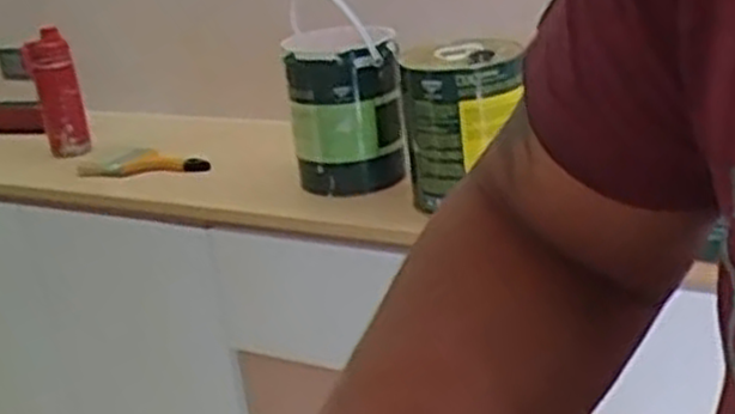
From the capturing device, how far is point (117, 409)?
202.8 centimetres

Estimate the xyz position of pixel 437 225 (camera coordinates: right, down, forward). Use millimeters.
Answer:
(29, 8, 379)

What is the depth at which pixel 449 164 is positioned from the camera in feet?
3.89

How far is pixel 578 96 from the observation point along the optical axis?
29.9 centimetres

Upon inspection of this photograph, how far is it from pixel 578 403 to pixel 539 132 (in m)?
0.12

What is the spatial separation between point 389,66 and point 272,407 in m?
0.52

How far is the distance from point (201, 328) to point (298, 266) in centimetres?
24.3

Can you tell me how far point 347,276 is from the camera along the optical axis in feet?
6.92

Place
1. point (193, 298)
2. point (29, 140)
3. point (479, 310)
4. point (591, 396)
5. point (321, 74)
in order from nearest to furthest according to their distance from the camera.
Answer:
point (479, 310) < point (591, 396) < point (321, 74) < point (29, 140) < point (193, 298)

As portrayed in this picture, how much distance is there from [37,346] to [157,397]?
319mm

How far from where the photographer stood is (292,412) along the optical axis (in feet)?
4.45

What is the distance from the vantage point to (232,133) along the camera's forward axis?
1.61 m

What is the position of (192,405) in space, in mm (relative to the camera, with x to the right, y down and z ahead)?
(-393, 445, 2109)

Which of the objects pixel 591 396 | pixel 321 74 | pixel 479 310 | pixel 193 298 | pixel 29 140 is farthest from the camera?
pixel 193 298

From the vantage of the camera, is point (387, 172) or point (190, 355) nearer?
point (387, 172)

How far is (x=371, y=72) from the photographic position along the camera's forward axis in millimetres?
1244

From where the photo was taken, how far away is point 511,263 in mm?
349

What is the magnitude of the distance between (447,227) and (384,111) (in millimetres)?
916

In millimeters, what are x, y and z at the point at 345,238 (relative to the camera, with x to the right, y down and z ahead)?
(-29, 43, 1253)

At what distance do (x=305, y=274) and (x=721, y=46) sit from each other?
1.83 metres

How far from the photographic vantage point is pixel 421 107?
114.2 centimetres

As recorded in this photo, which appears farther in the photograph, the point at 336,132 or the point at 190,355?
the point at 190,355

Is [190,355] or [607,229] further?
[190,355]
